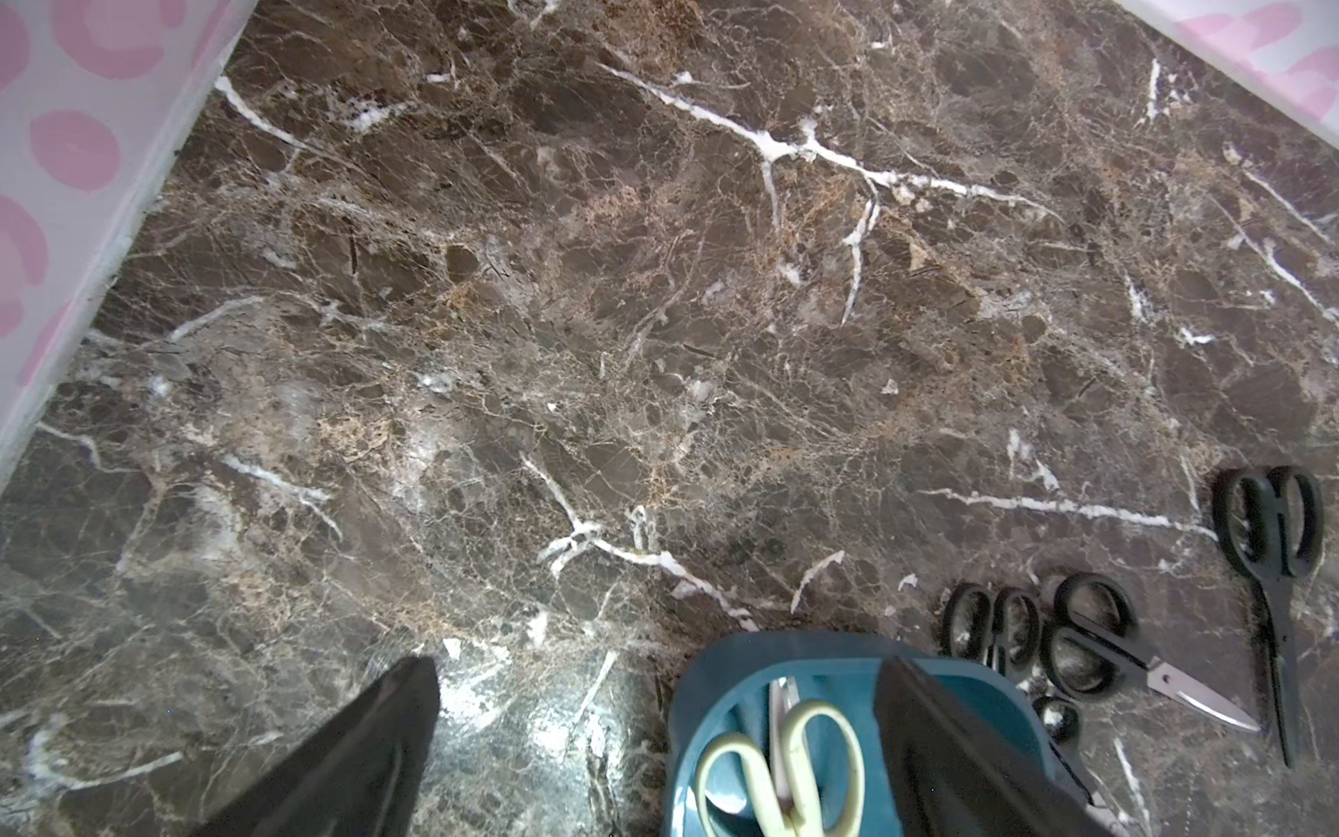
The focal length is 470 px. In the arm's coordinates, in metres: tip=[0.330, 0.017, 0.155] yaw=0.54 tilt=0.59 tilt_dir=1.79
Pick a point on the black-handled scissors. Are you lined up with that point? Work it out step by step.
Black-handled scissors: pixel (992, 620)
Where the gripper would land: (597, 552)
Gap right in the picture ≈ 0.222 m
Gap up in the picture ≈ -0.043 m
Picture right, in the arm's axes = (cos(yaw), sin(yaw)) = (cos(0.54), sin(0.54)) = (0.858, 0.514)
Picture up, in the arm's axes = (-sin(yaw), cos(yaw)) = (-0.514, 0.858)
Move = gap right * picture right + gap up * picture up = 0.222 * (0.858, 0.514) + (-0.043) * (-0.514, 0.858) = (0.213, 0.077) m
New position = tip + move = (0.330, 0.017) + (0.213, 0.077) = (0.543, 0.094) m
Distance to move = sqrt(0.213^2 + 0.077^2) = 0.226 m
Lined up (within 0.02 m)? 0.226 >= 0.02, so no
